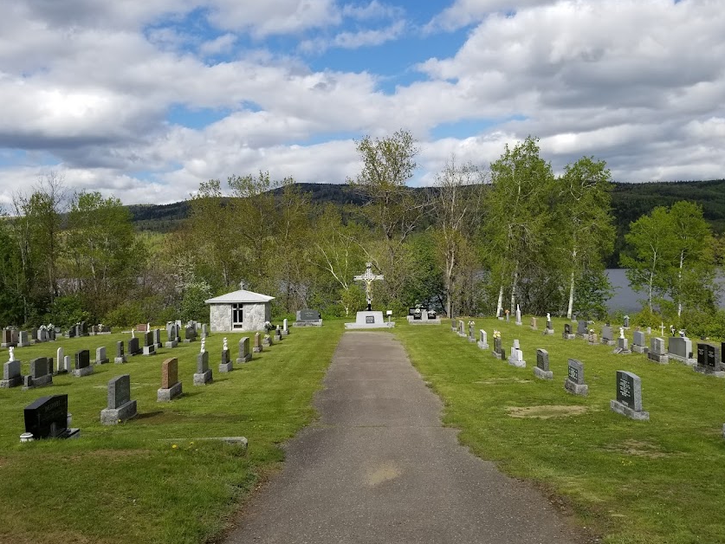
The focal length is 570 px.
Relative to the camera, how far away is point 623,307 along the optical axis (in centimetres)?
7634

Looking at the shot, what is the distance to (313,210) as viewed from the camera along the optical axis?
6260 cm

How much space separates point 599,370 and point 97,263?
49.5 meters

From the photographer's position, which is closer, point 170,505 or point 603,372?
point 170,505

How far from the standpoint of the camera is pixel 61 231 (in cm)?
5464

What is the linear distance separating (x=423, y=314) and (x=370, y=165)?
605 inches

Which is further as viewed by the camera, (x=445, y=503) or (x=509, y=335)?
(x=509, y=335)

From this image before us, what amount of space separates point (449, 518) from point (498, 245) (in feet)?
139

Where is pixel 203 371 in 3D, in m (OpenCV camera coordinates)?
(-5.34, 3.34, 19.28)

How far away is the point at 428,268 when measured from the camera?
2284 inches

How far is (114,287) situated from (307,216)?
69.9 ft

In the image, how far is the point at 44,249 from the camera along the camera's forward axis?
52922mm

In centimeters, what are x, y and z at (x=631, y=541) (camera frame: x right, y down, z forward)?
(310, 312, 669)

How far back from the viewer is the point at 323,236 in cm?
5623

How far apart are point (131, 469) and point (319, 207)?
190 ft

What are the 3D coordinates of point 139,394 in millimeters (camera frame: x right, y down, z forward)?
(-6866, 3758, 17572)

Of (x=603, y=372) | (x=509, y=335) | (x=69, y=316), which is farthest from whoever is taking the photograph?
(x=69, y=316)

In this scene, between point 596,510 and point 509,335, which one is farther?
point 509,335

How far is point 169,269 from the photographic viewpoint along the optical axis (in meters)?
60.0

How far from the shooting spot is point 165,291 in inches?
2392

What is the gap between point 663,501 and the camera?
25.9 ft

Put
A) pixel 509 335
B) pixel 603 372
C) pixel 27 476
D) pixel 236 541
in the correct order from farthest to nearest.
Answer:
pixel 509 335, pixel 603 372, pixel 27 476, pixel 236 541

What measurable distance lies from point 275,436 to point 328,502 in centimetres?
396
